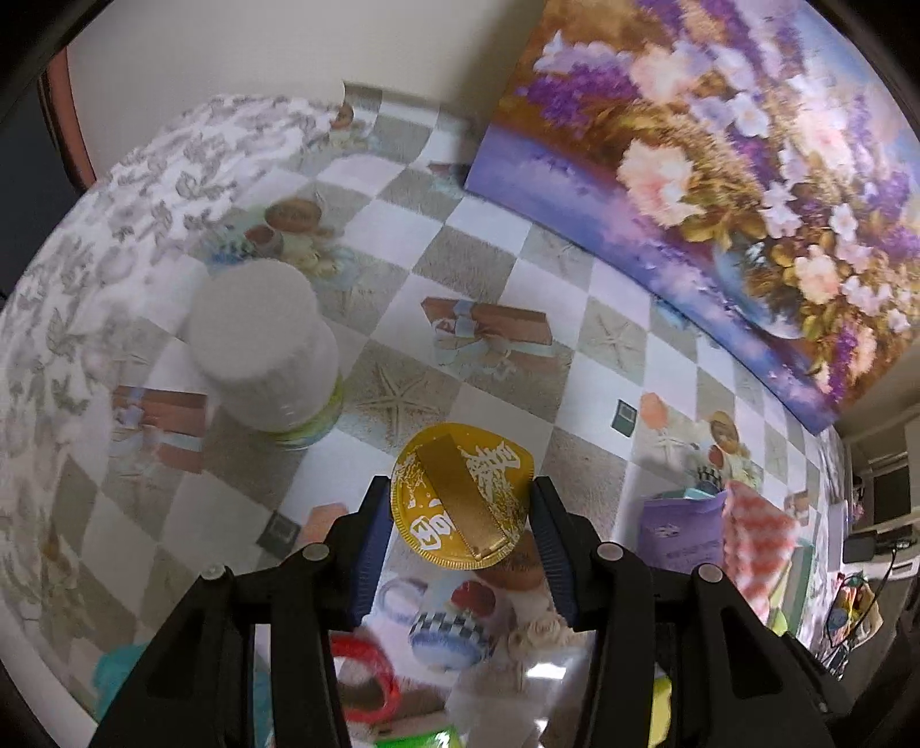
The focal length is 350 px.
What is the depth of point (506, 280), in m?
0.259
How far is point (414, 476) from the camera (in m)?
0.114
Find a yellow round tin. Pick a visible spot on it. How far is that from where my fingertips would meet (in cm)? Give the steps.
Where the fingertips would meet: at (457, 487), depth: about 13.1 cm
Yellow round tin: at (499, 466), depth: about 11.8 cm
Forward = object depth - fingertip depth = 11.8 - 13.1 = -1.3 cm
Right of the fingertips: about 1.4 cm
Down from the fingertips: about -1.1 cm
Total distance = sqrt(forward^2 + right^2 + down^2) = sqrt((-1.3)^2 + 1.4^2 + (-1.1)^2) = 2.2 cm
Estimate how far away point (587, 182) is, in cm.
24.6
